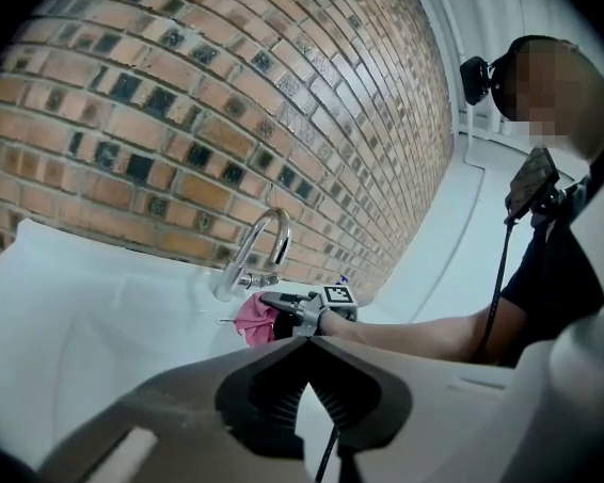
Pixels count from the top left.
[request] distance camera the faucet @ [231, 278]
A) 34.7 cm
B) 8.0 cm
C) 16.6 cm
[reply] A
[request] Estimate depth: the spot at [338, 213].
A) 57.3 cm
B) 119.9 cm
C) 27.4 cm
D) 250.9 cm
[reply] A
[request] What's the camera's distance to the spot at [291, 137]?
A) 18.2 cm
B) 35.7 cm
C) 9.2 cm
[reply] B
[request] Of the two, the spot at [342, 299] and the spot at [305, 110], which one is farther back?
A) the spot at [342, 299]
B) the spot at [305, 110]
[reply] B
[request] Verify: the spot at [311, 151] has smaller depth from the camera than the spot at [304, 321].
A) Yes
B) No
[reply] B
